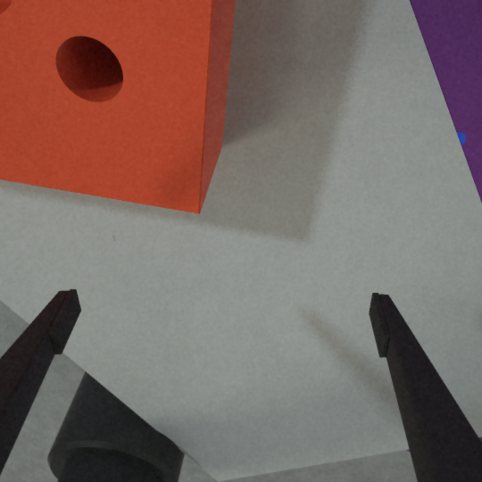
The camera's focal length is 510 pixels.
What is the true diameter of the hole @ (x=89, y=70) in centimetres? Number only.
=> 1.8
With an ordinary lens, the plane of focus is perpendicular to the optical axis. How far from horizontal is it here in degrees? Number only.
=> 41
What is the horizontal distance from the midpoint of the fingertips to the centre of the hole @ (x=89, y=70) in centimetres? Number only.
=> 6.5
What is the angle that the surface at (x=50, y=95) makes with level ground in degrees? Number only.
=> 0
